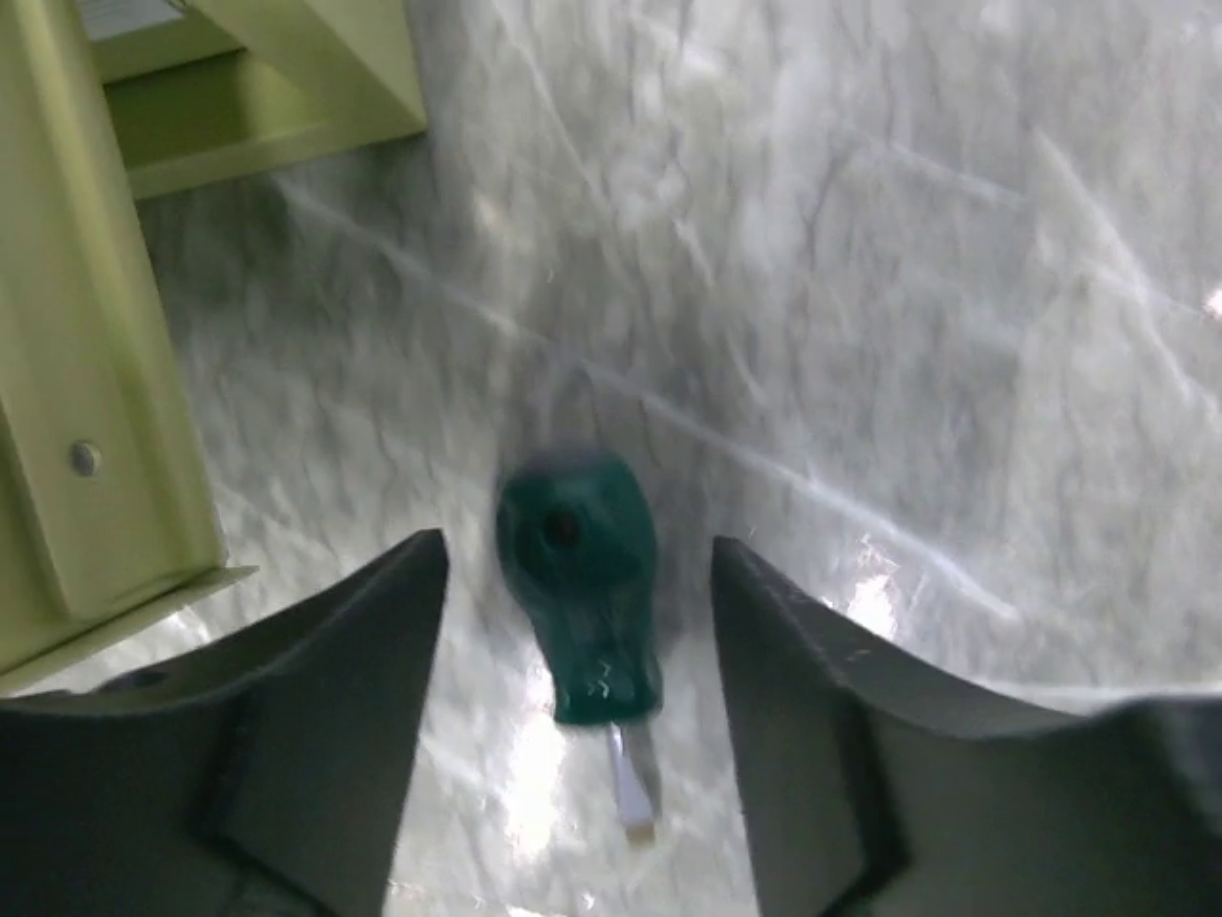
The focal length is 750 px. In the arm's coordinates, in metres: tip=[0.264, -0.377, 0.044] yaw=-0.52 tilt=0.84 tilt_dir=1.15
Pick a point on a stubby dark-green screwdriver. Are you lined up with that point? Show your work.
Stubby dark-green screwdriver: at (577, 564)
Where the gripper would land if lowered vertically: (578, 552)
Error right in the image ≈ 0.000 m
Error up in the image ≈ -0.002 m
Image right, in the arm's axes = (cos(yaw), sin(yaw)) = (cos(-0.52), sin(-0.52)) = (0.868, -0.497)
Image up, in the arm's axes = (-sin(yaw), cos(yaw)) = (0.497, 0.868)
Move = error right × image right + error up × image up = 0.000 × (0.868, -0.497) + (-0.002) × (0.497, 0.868) = (-0.001, -0.002) m
New position = tip + move = (0.264, -0.377) + (-0.001, -0.002) = (0.263, -0.379) m
Length of the move = √((-0.001)² + (-0.002)²) = 0.002 m
Lined up (within 0.02 m)? 0.002 < 0.02, so yes
